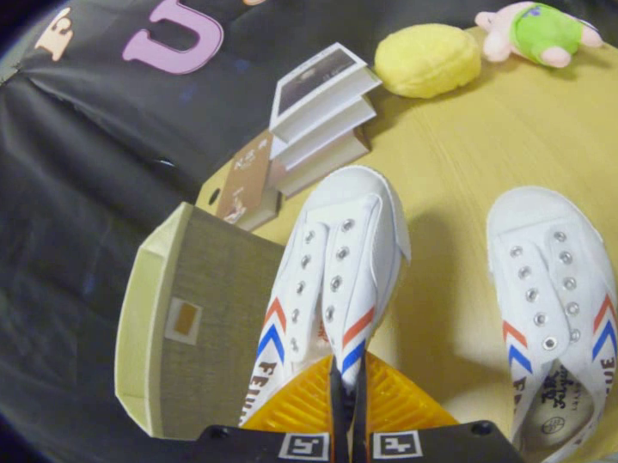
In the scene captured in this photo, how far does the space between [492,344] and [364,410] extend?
15.7cm

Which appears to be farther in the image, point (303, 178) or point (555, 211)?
point (303, 178)

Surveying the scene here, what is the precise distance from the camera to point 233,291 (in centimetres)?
28.1

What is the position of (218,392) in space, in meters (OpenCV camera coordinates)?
(-0.092, 0.169, 0.215)

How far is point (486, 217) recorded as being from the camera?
227 mm

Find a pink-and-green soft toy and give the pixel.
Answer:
[540,33]

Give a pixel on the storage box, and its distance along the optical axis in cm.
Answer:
(198, 316), 23.8 cm

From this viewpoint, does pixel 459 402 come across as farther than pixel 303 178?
No

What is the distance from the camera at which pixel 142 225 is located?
0.934 meters

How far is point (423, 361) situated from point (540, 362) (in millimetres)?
115

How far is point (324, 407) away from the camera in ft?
0.286

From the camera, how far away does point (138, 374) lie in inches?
11.85

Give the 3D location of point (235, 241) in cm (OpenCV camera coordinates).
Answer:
(-8.2, 1.2, 30.9)

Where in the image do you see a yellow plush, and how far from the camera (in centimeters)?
(427, 58), 27.9 centimeters

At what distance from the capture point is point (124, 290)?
0.800 m

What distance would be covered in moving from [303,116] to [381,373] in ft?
1.200

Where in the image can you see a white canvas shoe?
(337,265)

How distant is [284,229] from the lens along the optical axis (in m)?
0.437

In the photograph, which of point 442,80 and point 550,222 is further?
point 442,80

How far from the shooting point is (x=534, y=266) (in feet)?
0.451

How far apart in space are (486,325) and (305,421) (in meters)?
0.180
